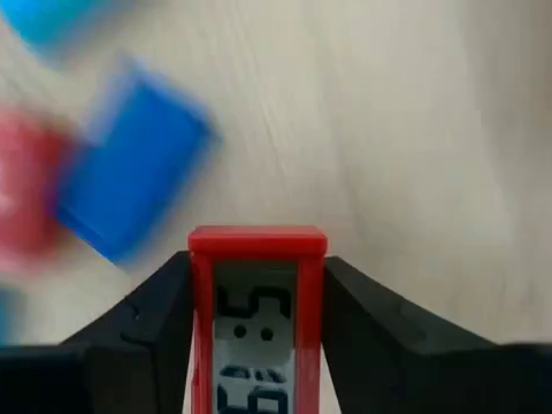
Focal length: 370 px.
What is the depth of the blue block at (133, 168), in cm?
14.6
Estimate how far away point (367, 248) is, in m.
0.134
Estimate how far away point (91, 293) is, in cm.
16.2
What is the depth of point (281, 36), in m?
0.140
